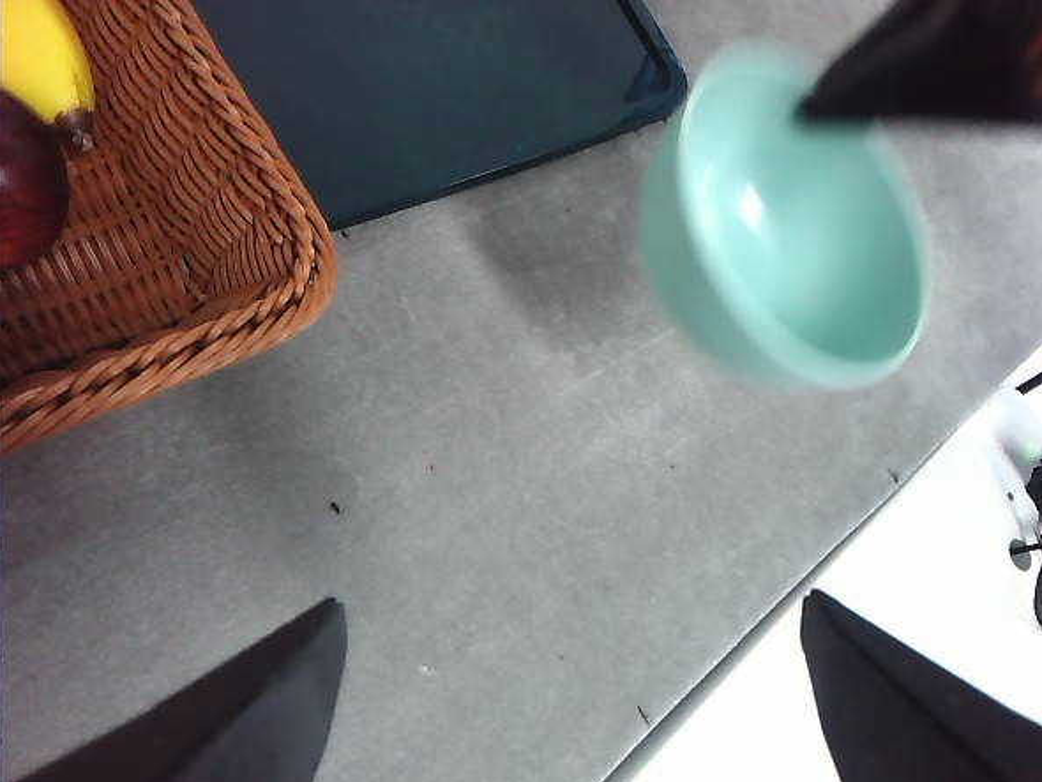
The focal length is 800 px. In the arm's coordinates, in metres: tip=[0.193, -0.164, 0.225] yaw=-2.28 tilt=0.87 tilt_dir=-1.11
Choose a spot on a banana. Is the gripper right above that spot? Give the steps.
Banana: at (41, 53)
Where the gripper would land: (346, 718)
Error right in the picture ≈ -0.134 m
Error up in the picture ≈ 0.200 m
Picture right, in the arm's axes = (cos(yaw), sin(yaw)) = (cos(-2.28), sin(-2.28)) = (-0.651, -0.759)
Picture up, in the arm's axes = (-sin(yaw), cos(yaw)) = (0.759, -0.651)
Move = error right · picture right + error up · picture up = -0.134 · (-0.651, -0.759) + 0.200 · (0.759, -0.651) = (0.239, -0.028) m
Target = tip + move = (0.193, -0.164) + (0.239, -0.028) = (0.432, -0.192) m
Distance to move = √(0.239² + (-0.028)²) = 0.241 m
Lined up (within 0.02 m)? 0.241 ≥ 0.02, so no
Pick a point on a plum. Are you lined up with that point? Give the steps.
Plum: at (25, 177)
Where the gripper would land: (346, 718)
Error right in the picture ≈ -0.124 m
Error up in the picture ≈ 0.148 m
Picture right, in the arm's axes = (cos(yaw), sin(yaw)) = (cos(-2.28), sin(-2.28)) = (-0.651, -0.759)
Picture up, in the arm's axes = (-sin(yaw), cos(yaw)) = (0.759, -0.651)
Move = error right · picture right + error up · picture up = -0.124 · (-0.651, -0.759) + 0.148 · (0.759, -0.651) = (0.193, -0.002) m
Target = tip + move = (0.193, -0.164) + (0.193, -0.002) = (0.386, -0.166) m
Distance to move = √(0.193² + (-0.002)²) = 0.193 m
Lined up (within 0.02 m)? 0.193 ≥ 0.02, so no
